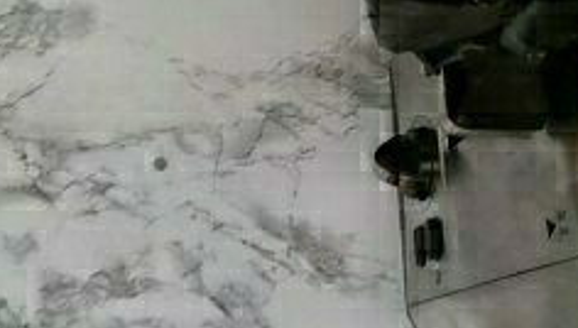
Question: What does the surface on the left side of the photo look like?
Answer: It is a pale, whitish surface with grey marble-like veins.

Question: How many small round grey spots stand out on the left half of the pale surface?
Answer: Just one.

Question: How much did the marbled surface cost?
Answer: Can't tell from the photo.

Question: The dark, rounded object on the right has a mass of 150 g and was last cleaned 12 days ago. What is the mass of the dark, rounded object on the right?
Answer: 150 g

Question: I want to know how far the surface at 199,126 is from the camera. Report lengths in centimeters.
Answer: 33.8 cm.

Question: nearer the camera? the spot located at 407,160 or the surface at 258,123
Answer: The spot located at 407,160.

